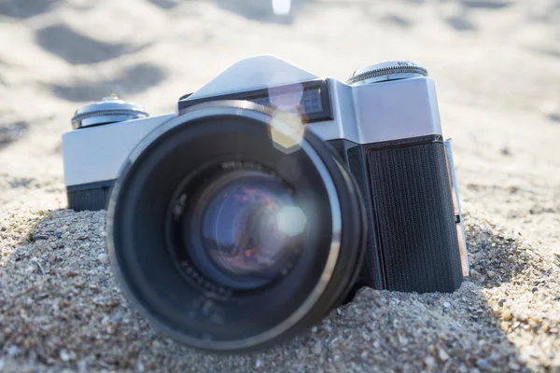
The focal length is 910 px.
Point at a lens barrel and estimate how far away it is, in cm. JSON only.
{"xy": [234, 229], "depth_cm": 27.5}
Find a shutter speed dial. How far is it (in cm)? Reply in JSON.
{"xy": [386, 73], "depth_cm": 30.2}
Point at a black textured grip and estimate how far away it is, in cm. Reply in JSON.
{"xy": [415, 218], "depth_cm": 29.6}
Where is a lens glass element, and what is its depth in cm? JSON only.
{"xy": [249, 227], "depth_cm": 27.3}
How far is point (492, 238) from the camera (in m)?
0.376
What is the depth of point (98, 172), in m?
0.339
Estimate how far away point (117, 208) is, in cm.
25.8
